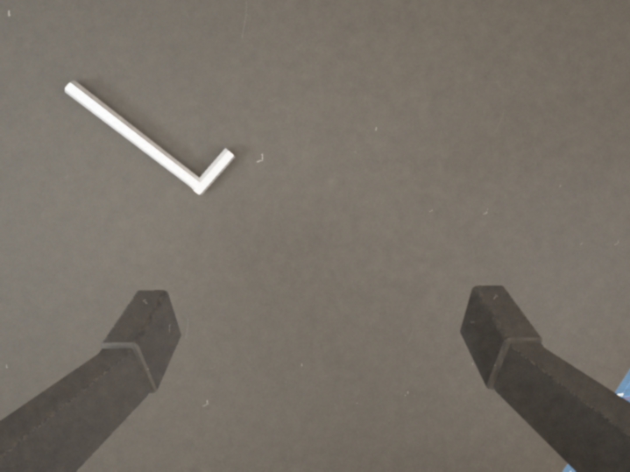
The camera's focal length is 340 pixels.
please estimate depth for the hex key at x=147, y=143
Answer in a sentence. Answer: The camera is 14.8 cm from the hex key at x=147, y=143.
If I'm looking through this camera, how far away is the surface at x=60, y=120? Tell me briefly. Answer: Maybe 13.9 cm.
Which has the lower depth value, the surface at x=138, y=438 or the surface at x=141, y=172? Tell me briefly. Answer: Looks like the surface at x=141, y=172.
